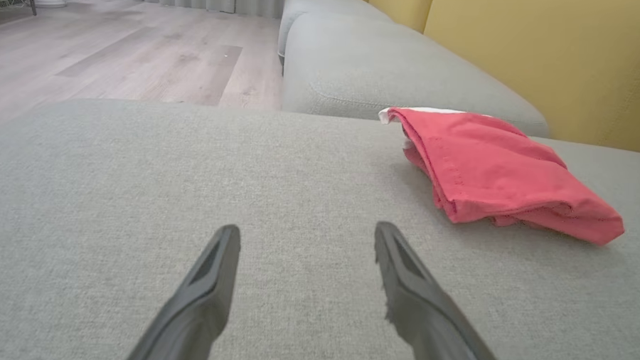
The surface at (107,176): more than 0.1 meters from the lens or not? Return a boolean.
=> true
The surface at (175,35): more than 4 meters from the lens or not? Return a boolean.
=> false
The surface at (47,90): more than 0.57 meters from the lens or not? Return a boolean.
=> true
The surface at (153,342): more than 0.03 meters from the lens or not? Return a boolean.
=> true
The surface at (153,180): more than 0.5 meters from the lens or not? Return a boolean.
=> false
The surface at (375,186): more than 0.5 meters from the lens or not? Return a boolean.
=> false
